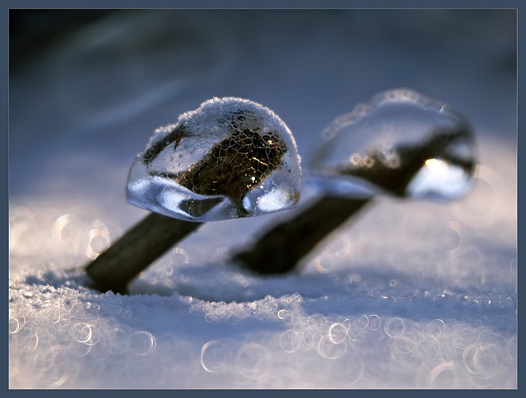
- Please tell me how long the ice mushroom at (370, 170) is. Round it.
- Physically, the ice mushroom at (370, 170) is about 0.03 m in length.
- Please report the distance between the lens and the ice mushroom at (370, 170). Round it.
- Seen from the camera, the ice mushroom at (370, 170) lies at a depth of 0.09 m.
